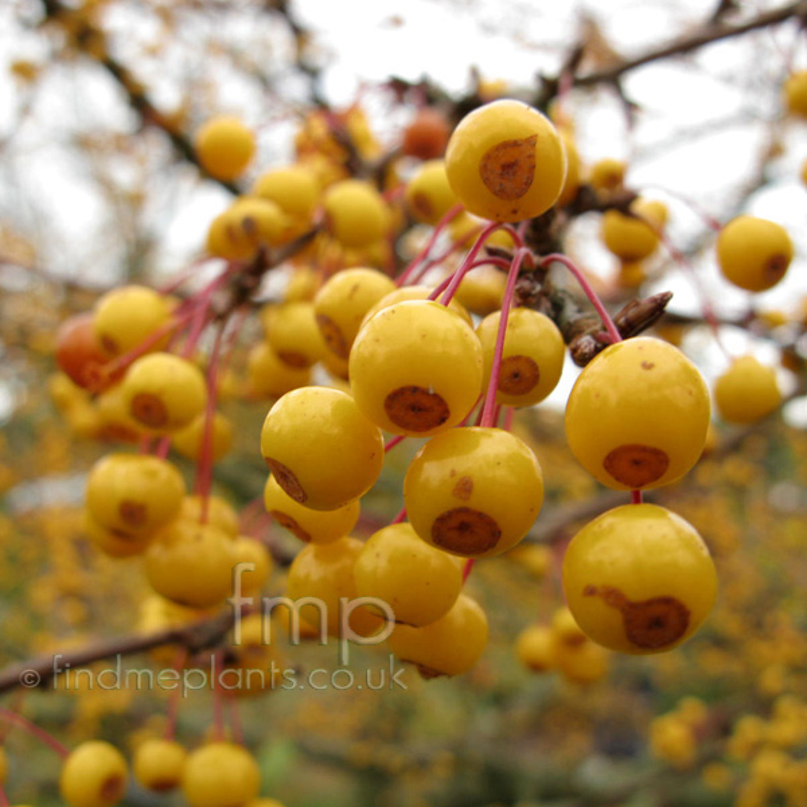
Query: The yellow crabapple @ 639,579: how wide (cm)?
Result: 1.2
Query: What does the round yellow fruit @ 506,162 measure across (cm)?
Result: 1.1
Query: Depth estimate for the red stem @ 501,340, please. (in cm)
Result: 8.6
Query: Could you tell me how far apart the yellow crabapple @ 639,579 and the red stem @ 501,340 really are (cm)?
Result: 2.3
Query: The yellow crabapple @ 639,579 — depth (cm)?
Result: 7.9
